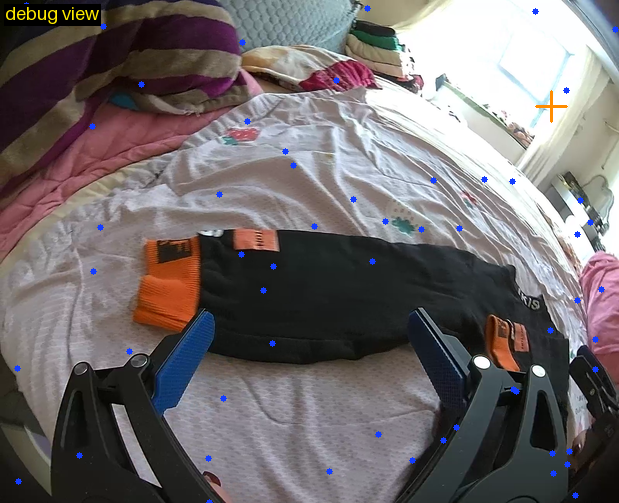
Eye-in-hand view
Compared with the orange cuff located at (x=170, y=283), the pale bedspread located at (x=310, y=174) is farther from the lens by twelve centimetres.
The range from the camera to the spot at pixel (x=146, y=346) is thirteen centimetres.
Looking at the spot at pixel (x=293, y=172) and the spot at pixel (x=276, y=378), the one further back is the spot at pixel (x=293, y=172).
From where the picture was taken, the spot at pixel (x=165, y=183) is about twenty-three centimetres away.
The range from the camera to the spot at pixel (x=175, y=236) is nineteen centimetres.
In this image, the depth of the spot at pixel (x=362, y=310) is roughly twenty centimetres.
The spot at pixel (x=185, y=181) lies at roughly twenty-five centimetres from the camera.
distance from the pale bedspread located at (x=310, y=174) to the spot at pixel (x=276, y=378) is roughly twenty-three centimetres
